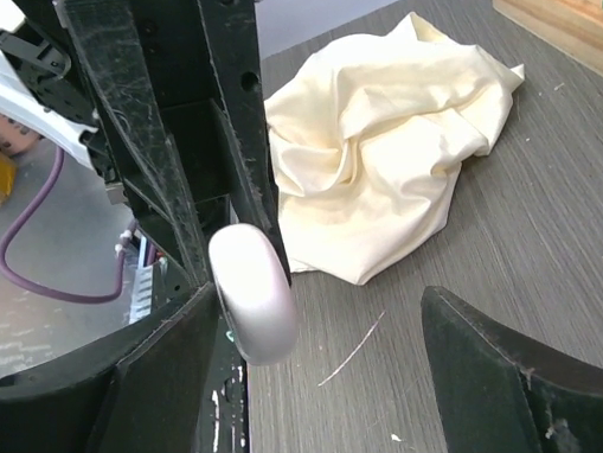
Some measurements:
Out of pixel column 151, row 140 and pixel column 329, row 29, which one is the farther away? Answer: pixel column 329, row 29
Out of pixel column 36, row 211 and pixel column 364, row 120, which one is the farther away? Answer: pixel column 36, row 211
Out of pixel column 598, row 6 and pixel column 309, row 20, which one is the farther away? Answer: pixel column 309, row 20
